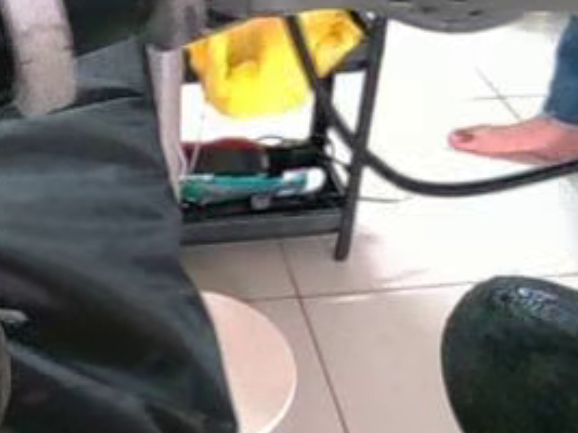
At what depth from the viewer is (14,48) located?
5.75 inches

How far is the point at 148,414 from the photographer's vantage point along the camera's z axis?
0.238 metres

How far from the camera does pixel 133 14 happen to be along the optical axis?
0.513 ft

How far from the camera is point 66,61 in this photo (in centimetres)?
15.3

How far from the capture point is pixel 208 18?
16.9 cm

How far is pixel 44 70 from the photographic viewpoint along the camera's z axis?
0.151 m

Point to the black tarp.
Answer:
[98,418]

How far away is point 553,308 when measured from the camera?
87mm

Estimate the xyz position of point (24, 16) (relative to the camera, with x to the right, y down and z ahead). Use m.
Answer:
(-0.044, -0.034, 0.143)

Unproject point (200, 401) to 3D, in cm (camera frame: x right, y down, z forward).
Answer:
(-2.8, 5.7, 26.7)

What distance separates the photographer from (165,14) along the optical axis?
0.159 m
